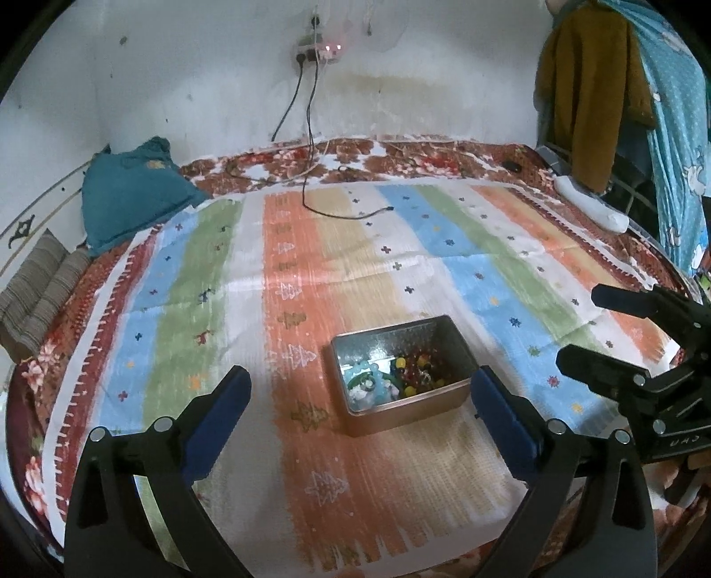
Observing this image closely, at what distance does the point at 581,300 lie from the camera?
0.426 metres

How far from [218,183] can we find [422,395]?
2.872 ft

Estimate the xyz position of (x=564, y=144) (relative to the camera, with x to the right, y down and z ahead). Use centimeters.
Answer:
(99.8, -72.7, 90.9)

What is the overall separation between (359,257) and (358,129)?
2.503 feet

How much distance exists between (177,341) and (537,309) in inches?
22.99

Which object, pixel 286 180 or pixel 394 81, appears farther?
pixel 394 81

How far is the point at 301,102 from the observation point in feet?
2.757

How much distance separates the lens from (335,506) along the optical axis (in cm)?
19.6

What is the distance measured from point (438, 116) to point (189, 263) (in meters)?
1.103

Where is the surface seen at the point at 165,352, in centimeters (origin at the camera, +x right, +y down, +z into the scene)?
(-28.1, 8.6, 31.7)

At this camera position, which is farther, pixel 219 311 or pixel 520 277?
pixel 520 277

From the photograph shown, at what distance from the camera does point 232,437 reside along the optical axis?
0.240m

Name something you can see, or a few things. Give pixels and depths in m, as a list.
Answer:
- striped cloth [293, 248]: 0.512 m
- metal tin [402, 402]: 0.231 m

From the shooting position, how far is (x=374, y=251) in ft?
1.661

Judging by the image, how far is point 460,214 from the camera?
0.656 m

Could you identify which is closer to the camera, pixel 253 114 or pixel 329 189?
pixel 329 189

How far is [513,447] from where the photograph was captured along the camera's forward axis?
6.7 cm

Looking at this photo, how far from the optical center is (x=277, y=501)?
19.3cm
